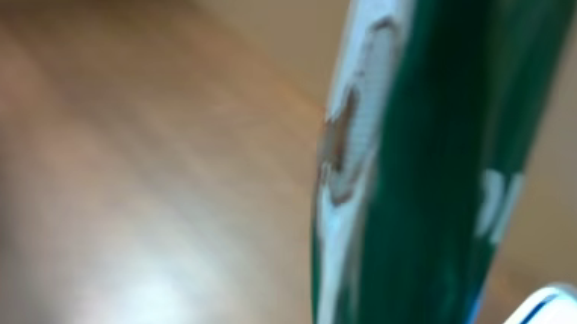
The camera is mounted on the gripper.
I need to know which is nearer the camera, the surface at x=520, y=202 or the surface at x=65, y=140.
The surface at x=520, y=202.
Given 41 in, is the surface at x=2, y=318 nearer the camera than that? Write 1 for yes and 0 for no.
1
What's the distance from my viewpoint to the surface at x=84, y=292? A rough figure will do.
About 18 in.
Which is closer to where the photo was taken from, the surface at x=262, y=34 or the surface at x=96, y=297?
The surface at x=96, y=297.
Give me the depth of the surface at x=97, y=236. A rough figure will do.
About 20 in.
